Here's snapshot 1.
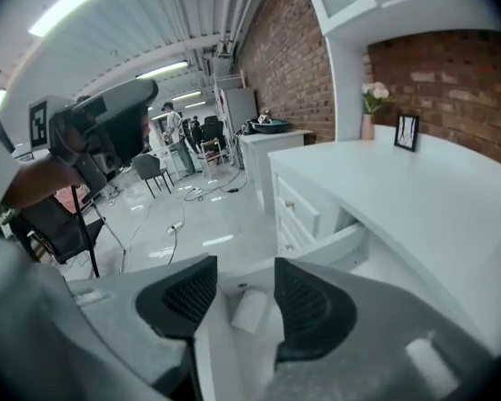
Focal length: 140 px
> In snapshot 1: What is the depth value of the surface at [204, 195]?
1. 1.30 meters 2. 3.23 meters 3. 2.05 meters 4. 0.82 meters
3. 2.05 meters
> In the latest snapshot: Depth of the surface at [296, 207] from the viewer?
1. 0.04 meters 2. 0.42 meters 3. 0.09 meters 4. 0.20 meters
2. 0.42 meters
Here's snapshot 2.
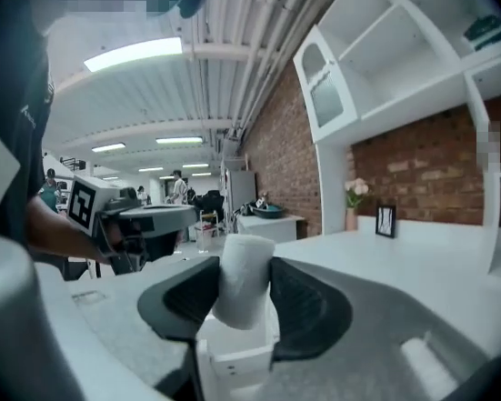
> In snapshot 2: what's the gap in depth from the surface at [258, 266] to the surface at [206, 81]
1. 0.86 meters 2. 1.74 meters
2. 1.74 meters
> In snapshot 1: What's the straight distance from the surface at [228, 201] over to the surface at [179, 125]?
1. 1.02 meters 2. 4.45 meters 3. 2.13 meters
3. 2.13 meters
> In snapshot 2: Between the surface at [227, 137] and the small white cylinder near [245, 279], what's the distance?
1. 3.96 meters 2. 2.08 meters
1. 3.96 meters
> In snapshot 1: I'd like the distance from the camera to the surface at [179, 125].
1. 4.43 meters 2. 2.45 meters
2. 2.45 meters
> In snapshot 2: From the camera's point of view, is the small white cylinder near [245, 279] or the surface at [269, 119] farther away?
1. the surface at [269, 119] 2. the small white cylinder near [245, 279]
1. the surface at [269, 119]
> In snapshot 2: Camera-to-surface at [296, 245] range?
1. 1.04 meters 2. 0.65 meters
2. 0.65 meters
